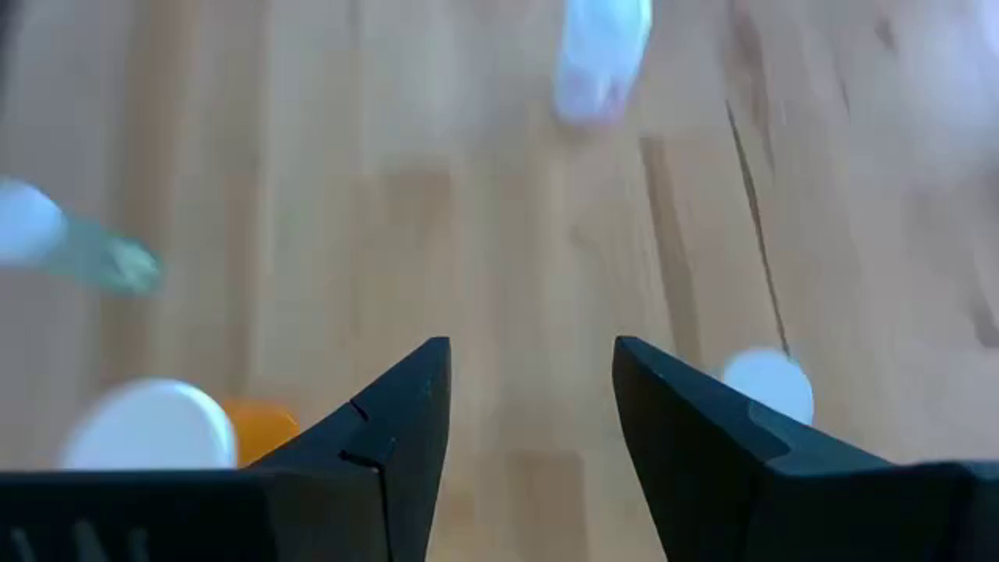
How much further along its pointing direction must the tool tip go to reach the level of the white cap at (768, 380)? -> 31 millimetres
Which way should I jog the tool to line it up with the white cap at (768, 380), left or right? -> right
